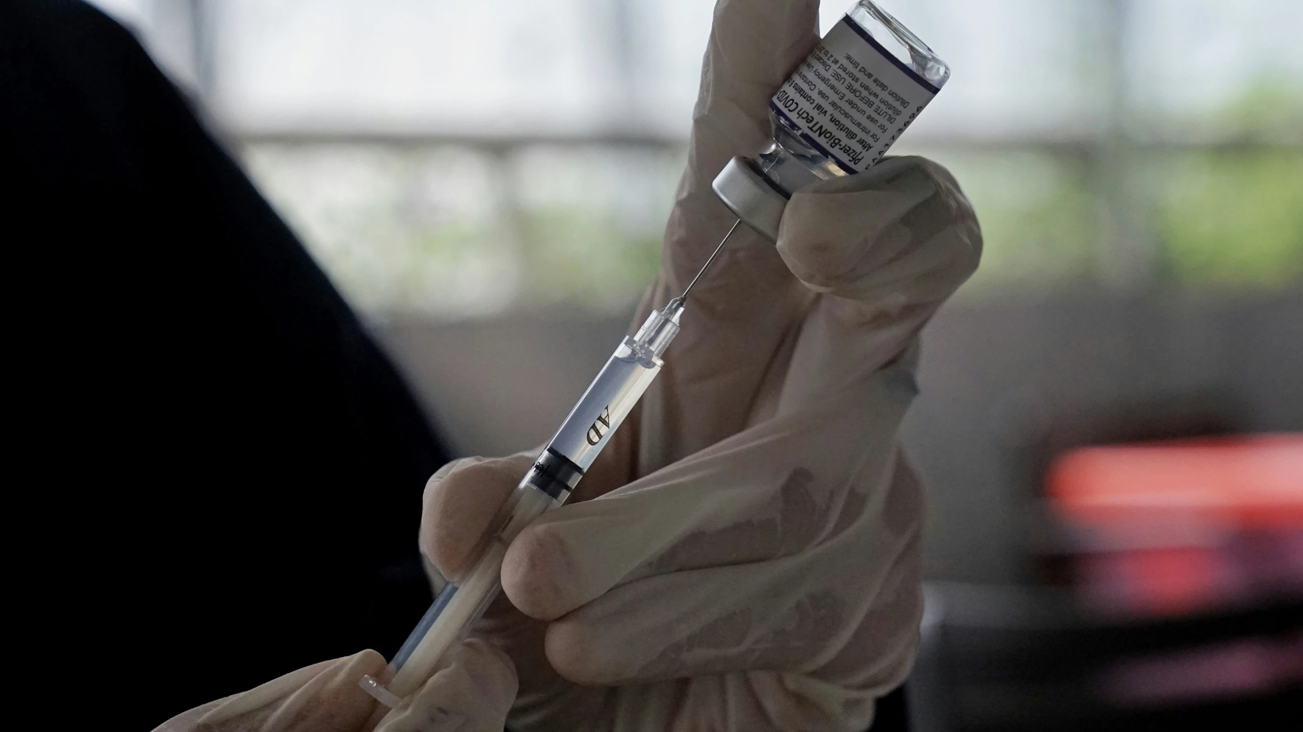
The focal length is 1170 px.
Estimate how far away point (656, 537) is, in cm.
16.5
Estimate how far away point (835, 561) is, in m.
0.176
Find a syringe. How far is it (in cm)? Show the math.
Position in the image: (537, 495)
Edge pixels: (381, 702), (736, 225)
Size in pixels = √((736 − 381)² + (702 − 225)²) = 595 px
Actual size ≈ 8.5 cm
Depth = focal length × actual size ÷ size in pixels = 1170 × 8.5 ÷ 595 = 16.7 cm
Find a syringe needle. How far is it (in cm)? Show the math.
Position in the image: (707, 261)
Edge pixels: (679, 300), (740, 219)
Size in pixels = √((740 − 679)² + (300 − 219)²) = 101 px
Actual size ≈ 1.5 cm
Depth = focal length × actual size ÷ size in pixels = 1170 × 1.5 ÷ 101 = 17.4 cm
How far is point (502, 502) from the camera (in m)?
0.168
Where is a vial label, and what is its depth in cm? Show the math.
Position in the image: (851, 98)
Edge pixels: (770, 109), (938, 89)
Size in pixels = √((938 − 770)² + (109 − 89)²) = 169 px
Actual size ≈ 2.3 cm
Depth = focal length × actual size ÷ size in pixels = 1170 × 2.3 ÷ 169 = 15.9 cm
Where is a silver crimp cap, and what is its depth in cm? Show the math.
Position in the image: (749, 197)
Edge pixels: (725, 166), (777, 240)
Size in pixels = √((777 − 725)² + (240 − 166)²) = 90 px
Actual size ≈ 1.3 cm
Depth = focal length × actual size ÷ size in pixels = 1170 × 1.3 ÷ 90 = 16.9 cm
